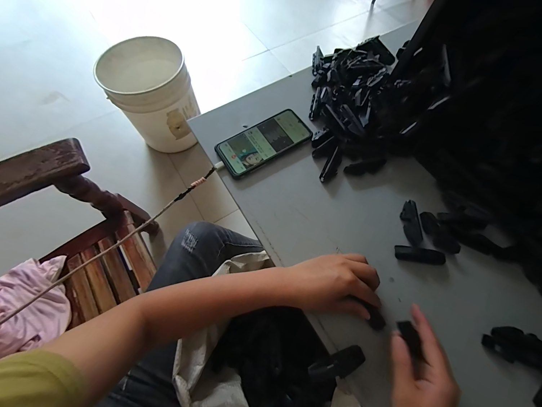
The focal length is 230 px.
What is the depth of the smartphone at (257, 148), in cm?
42.0
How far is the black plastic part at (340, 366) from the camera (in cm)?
28.7
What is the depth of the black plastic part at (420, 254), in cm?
34.2
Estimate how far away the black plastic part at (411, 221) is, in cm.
36.0
